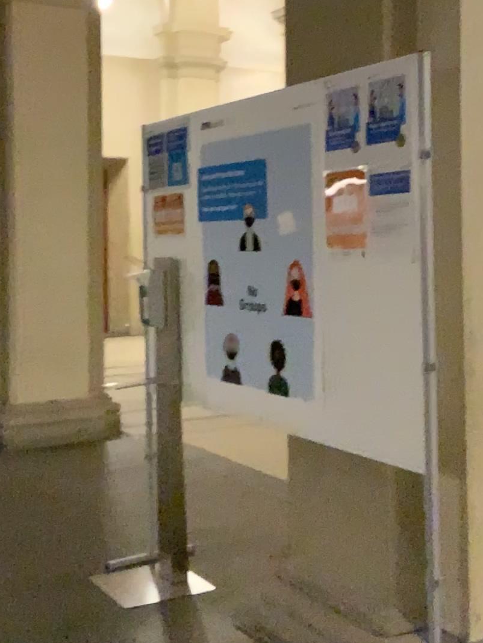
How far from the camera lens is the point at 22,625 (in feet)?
11.9

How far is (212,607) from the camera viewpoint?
376cm

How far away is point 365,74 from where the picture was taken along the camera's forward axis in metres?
2.86

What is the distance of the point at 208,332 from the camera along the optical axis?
3.77 metres

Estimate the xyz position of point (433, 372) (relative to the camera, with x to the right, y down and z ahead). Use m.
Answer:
(0.55, 0.14, 2.80)

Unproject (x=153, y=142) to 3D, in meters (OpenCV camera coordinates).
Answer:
(-0.37, -0.75, 4.01)

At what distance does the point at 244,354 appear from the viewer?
3532mm

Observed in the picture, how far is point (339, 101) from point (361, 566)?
1444mm

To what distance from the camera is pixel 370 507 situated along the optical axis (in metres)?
3.06

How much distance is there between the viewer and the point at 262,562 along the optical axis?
4.20 m

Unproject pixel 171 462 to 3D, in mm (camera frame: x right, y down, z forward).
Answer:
(-285, 574, 4011)

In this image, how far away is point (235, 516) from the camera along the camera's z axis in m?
4.83

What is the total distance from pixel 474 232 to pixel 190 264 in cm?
131

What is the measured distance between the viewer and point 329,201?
117 inches
